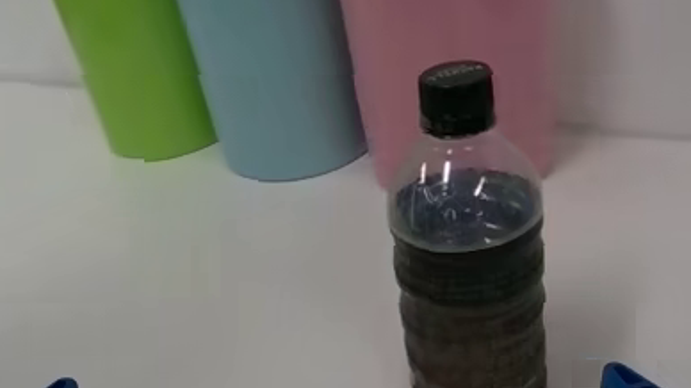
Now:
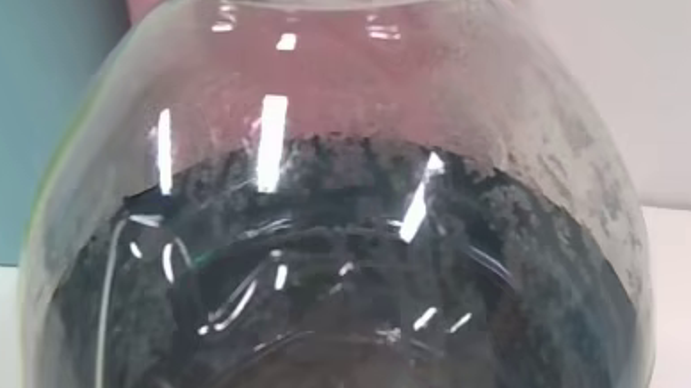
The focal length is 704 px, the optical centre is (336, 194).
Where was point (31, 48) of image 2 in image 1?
[286, 42]
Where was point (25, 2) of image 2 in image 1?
[284, 14]
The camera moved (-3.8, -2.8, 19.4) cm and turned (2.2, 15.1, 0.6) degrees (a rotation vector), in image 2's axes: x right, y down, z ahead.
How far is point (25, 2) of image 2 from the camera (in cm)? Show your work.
In image 1: (284, 14)
Lens distortion: small
With the camera's turn undone = (284, 14) rotated by (-2.2, -15.1, -0.6) degrees = (89, 35)
Shift in x = 89 - 25 = 64 px
Pixels from centre = 89 - 336 = -247 px
Depth = (focal length * move right - pixels from centre * move ahead) / shift = (704 * (-3.8) - (-247) * 19.4) / 64 = (-2675.2 - (-4791.8)) / 64 = 2116.6 / 64 = 33.1 cm
